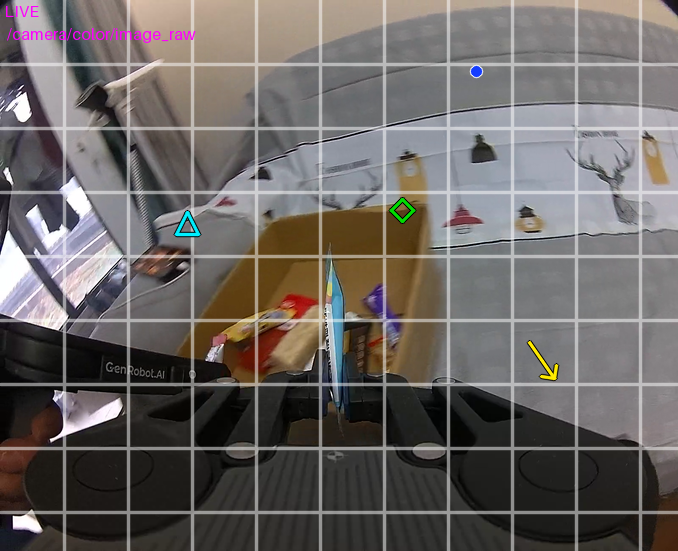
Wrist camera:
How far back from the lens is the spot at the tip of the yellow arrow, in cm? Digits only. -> 30.7
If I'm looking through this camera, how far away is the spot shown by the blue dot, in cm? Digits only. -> 52.7
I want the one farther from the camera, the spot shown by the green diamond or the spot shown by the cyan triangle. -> spot shown by the cyan triangle
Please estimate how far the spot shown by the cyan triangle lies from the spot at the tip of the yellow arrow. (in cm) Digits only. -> 68.9
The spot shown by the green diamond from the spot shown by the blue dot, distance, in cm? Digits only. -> 40.8
